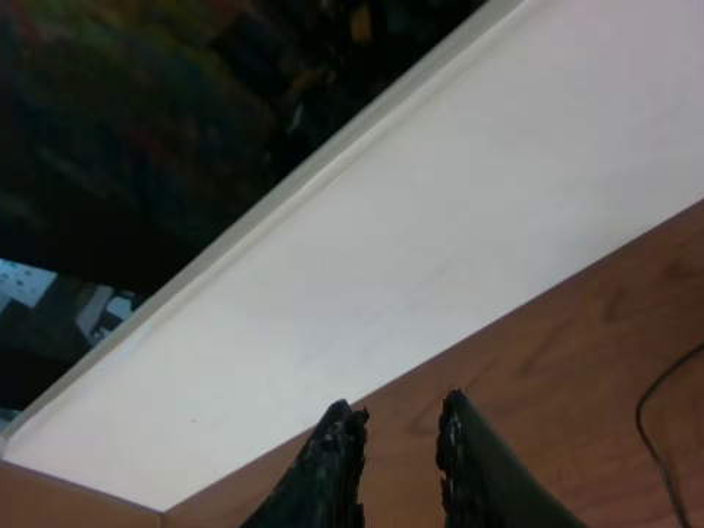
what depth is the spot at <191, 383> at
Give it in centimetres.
80.9

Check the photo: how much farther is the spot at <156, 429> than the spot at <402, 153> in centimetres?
33.5

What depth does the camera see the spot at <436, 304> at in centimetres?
70.5

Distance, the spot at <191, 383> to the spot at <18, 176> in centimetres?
95.6

